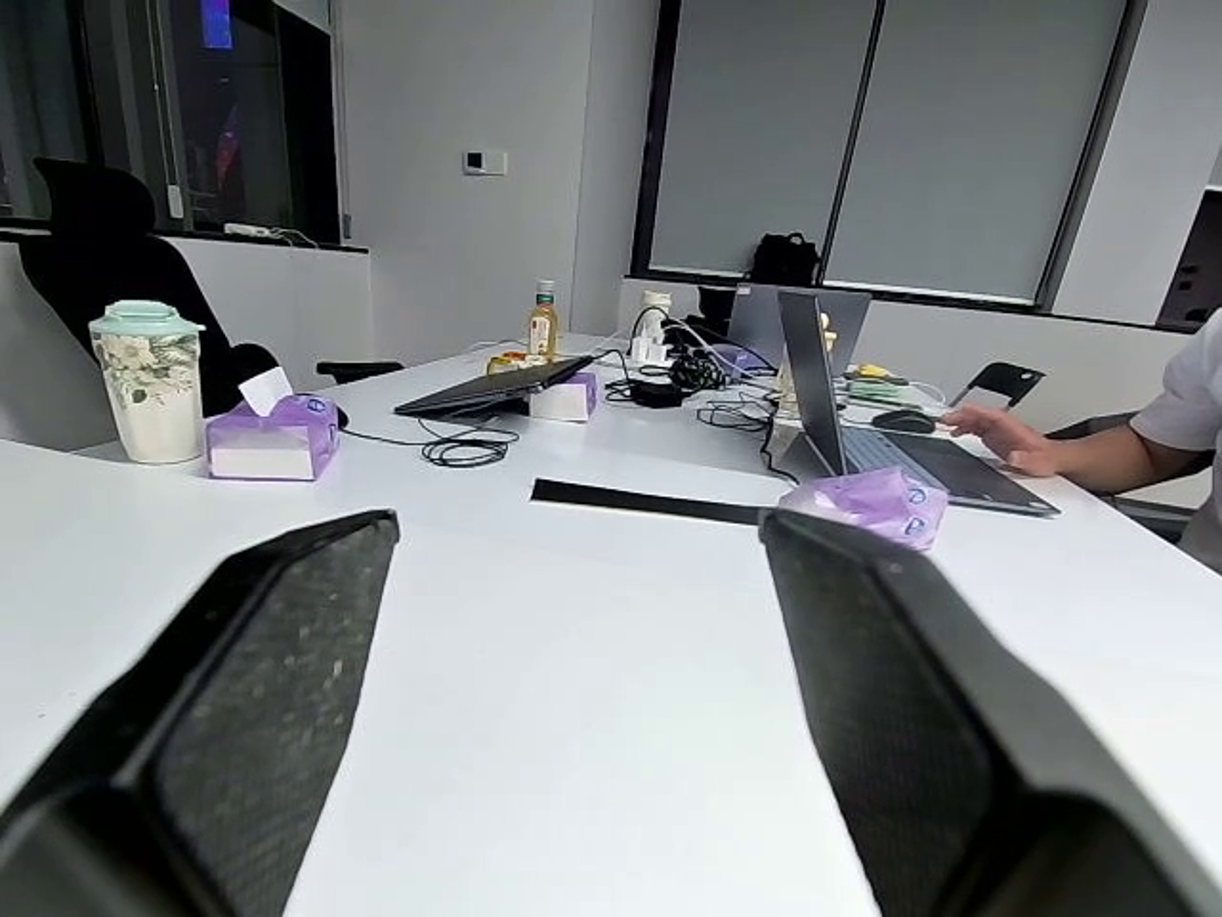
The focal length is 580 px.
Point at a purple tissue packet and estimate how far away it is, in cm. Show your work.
Pixel: (884, 501)
Edges: (818, 481), (940, 519)
Apparent size = √((940 - 818)² + (519 - 481)²) = 128 px
True size ≈ 12.1 cm
Distance from the camera = focal length · true size / apparent size = 580 · 12.1 / 128 = 54.8 cm
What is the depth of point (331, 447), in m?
0.641
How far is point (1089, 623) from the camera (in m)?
0.470
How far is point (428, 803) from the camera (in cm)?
26.3
